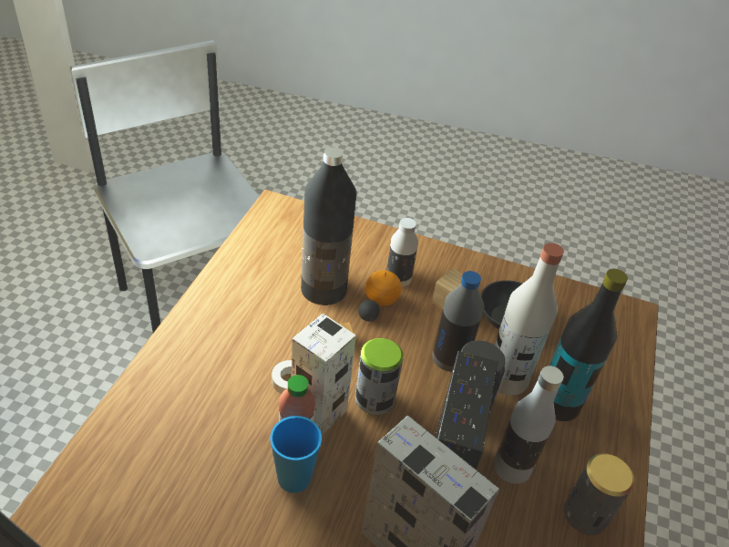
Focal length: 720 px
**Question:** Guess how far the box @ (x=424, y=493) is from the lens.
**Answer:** ~842 mm.

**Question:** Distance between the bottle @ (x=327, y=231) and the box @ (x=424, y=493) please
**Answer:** ~512 mm.

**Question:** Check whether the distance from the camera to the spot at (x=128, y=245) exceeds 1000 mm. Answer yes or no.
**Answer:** Yes.

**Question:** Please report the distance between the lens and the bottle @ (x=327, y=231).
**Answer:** ~1210 mm.

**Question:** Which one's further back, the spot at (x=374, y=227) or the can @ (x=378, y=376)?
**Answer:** The spot at (x=374, y=227).

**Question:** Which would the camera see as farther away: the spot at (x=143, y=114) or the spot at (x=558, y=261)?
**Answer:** The spot at (x=143, y=114).

